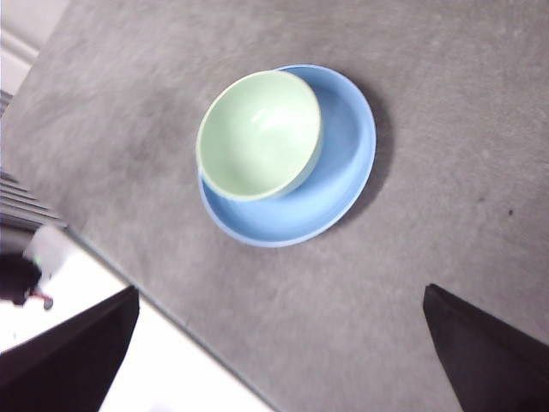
the surface at (x=125, y=18) range from camera: 60.8 centimetres
depth reading for the surface at (x=249, y=163): 42.5 centimetres
the surface at (x=371, y=110) or the surface at (x=529, y=315) farther away: the surface at (x=371, y=110)
